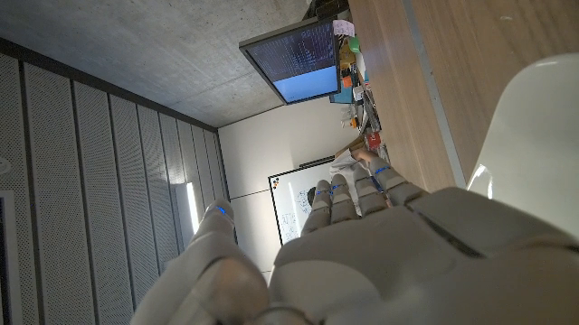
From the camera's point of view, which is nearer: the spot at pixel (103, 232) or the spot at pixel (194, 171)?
spot at pixel (103, 232)
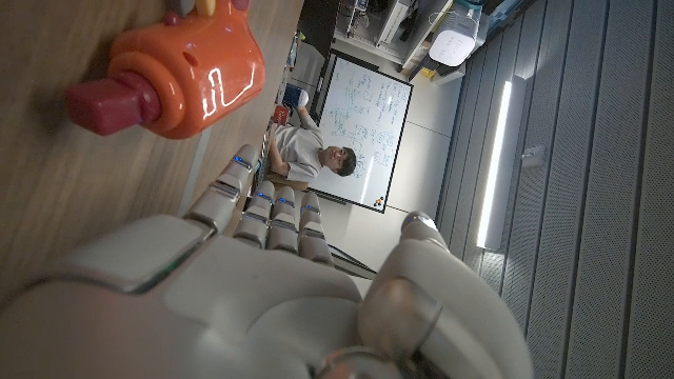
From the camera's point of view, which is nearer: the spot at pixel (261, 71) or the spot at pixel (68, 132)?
spot at pixel (68, 132)
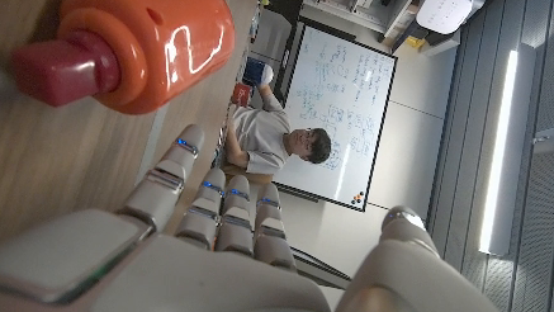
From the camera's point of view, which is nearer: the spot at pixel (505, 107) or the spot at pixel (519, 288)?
spot at pixel (519, 288)
